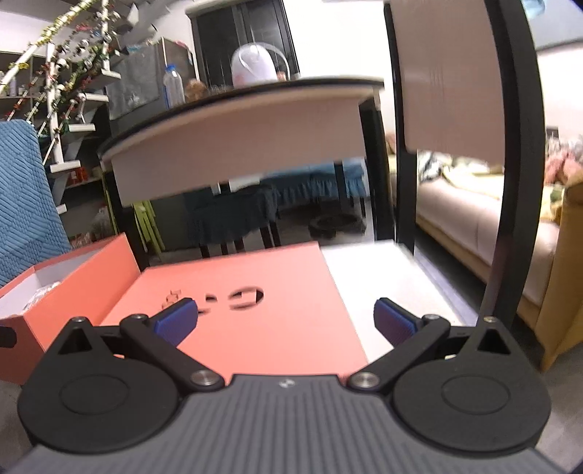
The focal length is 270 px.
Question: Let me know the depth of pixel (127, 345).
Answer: 7.5 cm

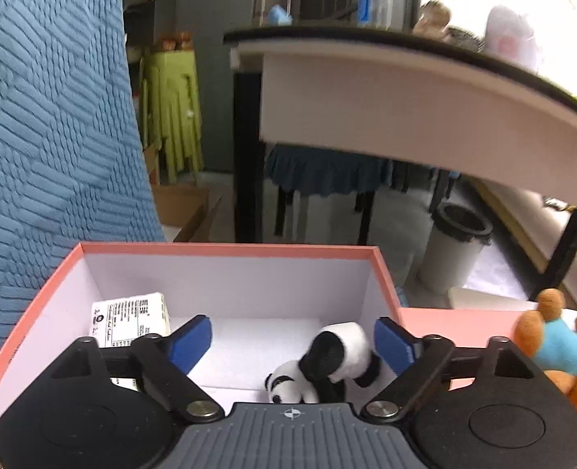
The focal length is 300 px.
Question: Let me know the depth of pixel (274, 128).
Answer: 48.1 cm

